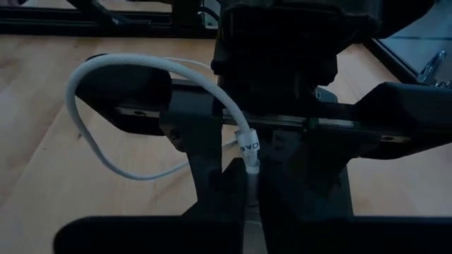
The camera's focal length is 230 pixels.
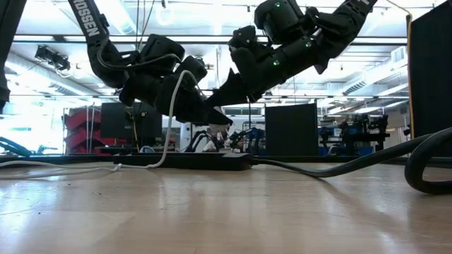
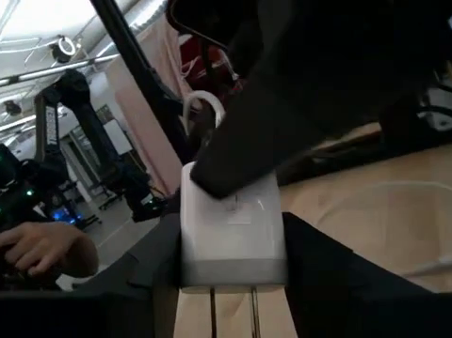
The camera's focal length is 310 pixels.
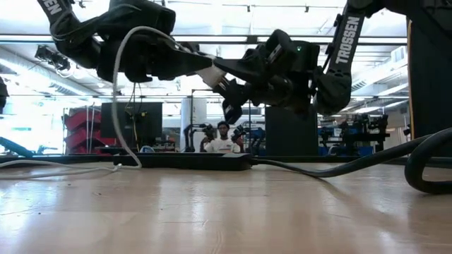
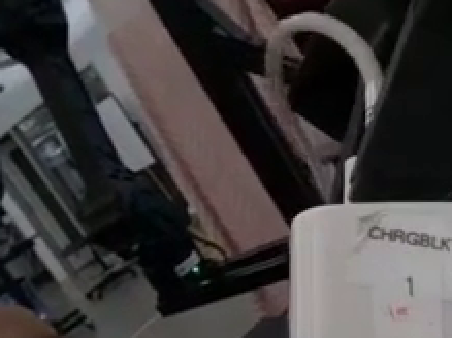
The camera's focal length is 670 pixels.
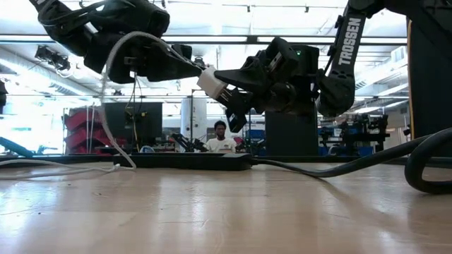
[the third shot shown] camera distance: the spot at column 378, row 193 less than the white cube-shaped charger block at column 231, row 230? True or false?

False

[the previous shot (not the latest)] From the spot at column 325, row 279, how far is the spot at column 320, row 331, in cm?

Roughly 0.7cm

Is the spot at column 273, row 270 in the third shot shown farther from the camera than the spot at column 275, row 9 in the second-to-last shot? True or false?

False

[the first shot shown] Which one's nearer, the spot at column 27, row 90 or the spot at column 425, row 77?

The spot at column 27, row 90

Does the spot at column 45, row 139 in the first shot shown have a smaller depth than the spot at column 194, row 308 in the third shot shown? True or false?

True

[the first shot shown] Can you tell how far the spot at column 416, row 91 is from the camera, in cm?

Roughly 9.8cm

